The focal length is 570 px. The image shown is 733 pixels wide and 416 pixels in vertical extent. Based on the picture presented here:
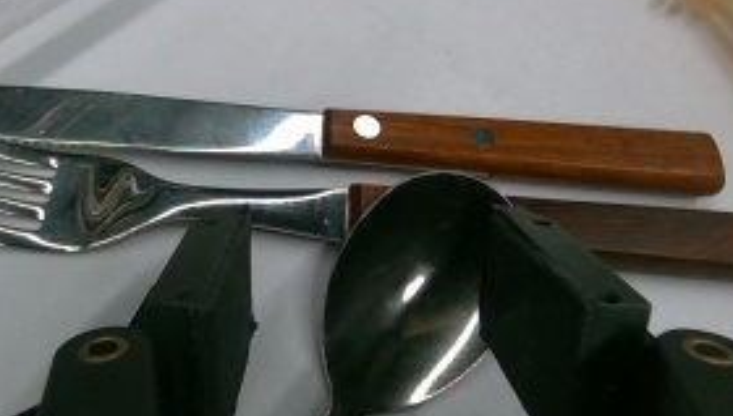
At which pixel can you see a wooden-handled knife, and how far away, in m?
[517, 147], 0.137 m

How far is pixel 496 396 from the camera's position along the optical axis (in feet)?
0.388

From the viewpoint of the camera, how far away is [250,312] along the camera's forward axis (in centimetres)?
11.3

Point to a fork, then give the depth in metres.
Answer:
(24,189), 0.119 metres

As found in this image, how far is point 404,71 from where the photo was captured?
0.154 metres

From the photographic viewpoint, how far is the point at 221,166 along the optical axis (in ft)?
0.434

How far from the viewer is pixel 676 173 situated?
14.1cm

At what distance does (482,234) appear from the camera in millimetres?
105

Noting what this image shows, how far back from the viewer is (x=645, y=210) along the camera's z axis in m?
0.134

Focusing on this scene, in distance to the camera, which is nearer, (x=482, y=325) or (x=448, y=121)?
(x=482, y=325)

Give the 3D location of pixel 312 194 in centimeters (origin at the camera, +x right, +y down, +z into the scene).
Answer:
(-1.2, -0.3, 12.6)

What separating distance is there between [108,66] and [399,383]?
0.104m

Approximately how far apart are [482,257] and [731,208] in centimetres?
8.7

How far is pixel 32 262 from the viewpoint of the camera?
0.373 ft

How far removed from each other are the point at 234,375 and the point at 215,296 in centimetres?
1.9

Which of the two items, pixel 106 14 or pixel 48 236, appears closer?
pixel 48 236

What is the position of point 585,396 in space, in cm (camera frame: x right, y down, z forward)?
(2.7, 2.3, 7.1)

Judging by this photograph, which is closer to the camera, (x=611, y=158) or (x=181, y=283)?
(x=181, y=283)

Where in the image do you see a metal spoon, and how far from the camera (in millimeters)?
(401, 299), 101 millimeters

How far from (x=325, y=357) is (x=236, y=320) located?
0.106ft
